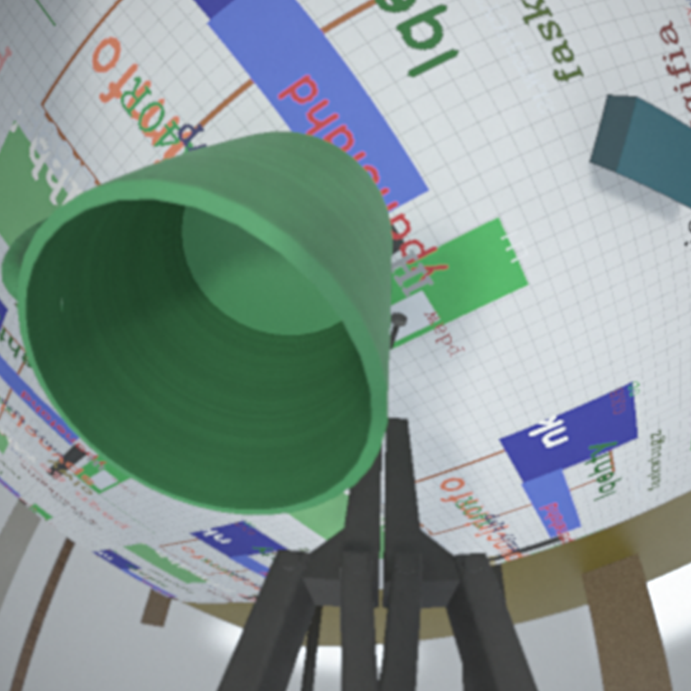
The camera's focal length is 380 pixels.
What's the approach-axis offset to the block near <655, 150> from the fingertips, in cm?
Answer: around 3.7 centimetres
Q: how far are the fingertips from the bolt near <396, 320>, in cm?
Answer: around 5.5 centimetres
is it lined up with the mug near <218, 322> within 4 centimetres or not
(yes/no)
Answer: no
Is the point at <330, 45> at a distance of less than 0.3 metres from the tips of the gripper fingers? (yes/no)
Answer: yes
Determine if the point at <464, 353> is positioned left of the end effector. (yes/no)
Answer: no
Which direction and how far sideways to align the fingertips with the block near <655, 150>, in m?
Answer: right: 0.091 metres
